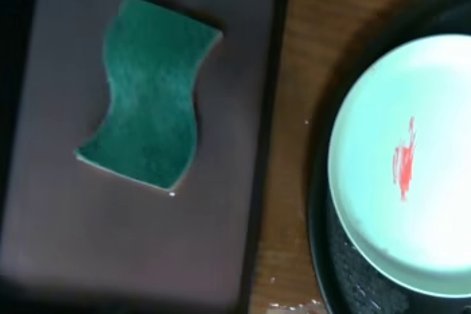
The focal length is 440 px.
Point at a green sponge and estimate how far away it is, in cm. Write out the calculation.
Pixel: (160, 42)
Endpoints: (129, 177), (170, 11)
Apparent size = √((170 - 129)² + (177 - 11)²) = 171 px
Actual size ≈ 11.2 cm
Distance from the camera = focal length · actual size / apparent size = 440 · 11.2 / 171 = 28.8 cm
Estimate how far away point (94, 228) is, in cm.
30.9
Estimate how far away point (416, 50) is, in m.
0.310
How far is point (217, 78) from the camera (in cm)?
31.9
